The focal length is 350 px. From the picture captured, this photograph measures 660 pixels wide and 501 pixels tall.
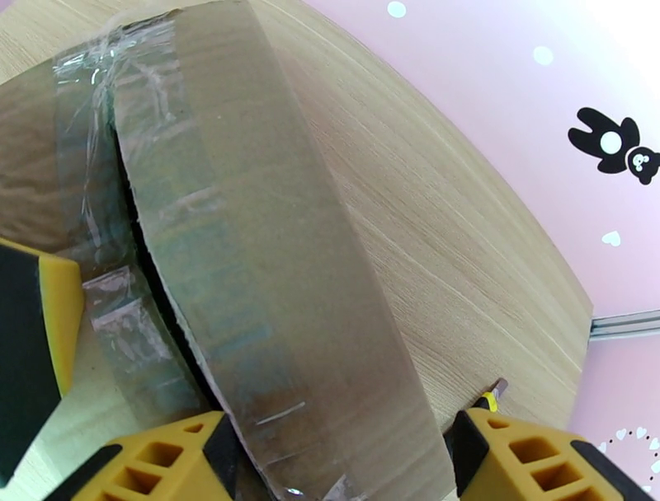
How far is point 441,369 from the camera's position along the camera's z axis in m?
0.336

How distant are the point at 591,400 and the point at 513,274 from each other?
1.263 ft

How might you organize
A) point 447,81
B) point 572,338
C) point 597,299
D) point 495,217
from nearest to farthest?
point 447,81
point 495,217
point 572,338
point 597,299

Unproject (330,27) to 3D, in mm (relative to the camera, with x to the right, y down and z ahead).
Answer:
(-12, -284, 355)

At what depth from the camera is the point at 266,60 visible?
112mm

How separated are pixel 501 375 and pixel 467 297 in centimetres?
11.8

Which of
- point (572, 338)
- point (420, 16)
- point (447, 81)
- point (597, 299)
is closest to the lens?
point (420, 16)

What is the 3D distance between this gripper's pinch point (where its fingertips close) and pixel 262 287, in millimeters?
48

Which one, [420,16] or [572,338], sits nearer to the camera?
[420,16]

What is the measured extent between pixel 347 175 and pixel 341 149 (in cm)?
2.8

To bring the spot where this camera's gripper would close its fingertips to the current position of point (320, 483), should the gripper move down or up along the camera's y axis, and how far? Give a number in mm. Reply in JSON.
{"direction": "down", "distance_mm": 24}

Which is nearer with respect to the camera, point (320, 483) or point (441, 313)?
point (320, 483)

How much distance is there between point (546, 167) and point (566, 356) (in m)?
0.317

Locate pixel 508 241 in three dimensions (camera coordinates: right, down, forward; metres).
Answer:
(0.227, -0.023, 0.427)

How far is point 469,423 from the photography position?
78 millimetres

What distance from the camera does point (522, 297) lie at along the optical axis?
42.5 cm

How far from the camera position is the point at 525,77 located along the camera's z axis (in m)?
0.312

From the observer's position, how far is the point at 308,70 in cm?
32.7

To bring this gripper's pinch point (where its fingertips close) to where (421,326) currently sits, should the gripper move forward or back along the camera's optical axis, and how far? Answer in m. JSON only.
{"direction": "forward", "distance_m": 0.242}

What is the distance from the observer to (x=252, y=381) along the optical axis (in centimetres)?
9.1

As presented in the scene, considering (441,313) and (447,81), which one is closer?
(441,313)

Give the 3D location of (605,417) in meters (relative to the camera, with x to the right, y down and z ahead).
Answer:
(0.507, 0.306, 0.444)

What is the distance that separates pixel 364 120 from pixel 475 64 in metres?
0.157

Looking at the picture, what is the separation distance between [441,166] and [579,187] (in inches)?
8.51

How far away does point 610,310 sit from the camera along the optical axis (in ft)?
1.750

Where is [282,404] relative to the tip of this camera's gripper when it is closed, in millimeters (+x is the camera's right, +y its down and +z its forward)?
(-19, -6, 4)

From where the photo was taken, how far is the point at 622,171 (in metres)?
0.322
